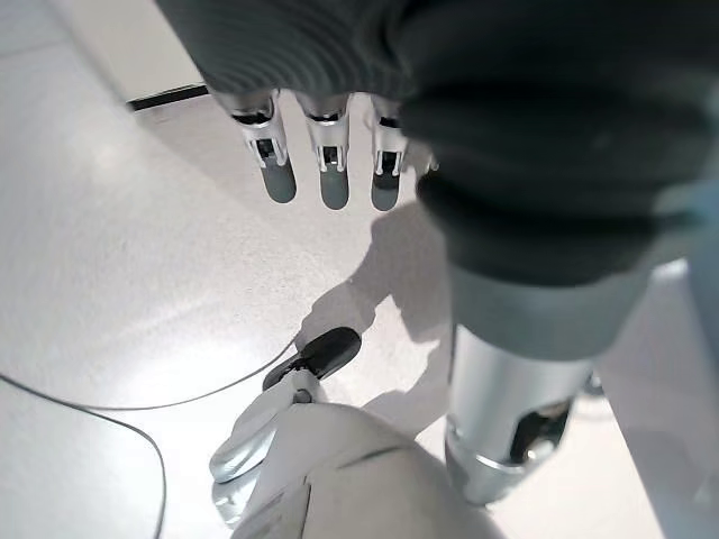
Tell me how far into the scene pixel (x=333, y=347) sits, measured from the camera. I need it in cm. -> 65.4 centimetres
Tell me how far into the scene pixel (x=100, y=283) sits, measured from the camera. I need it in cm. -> 62.8 centimetres
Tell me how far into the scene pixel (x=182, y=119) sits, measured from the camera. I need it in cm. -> 67.8 centimetres
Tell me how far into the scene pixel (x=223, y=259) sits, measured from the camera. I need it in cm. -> 67.0 centimetres
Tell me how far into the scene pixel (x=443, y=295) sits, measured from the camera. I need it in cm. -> 74.9 centimetres
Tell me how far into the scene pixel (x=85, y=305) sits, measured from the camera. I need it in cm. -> 62.1 centimetres
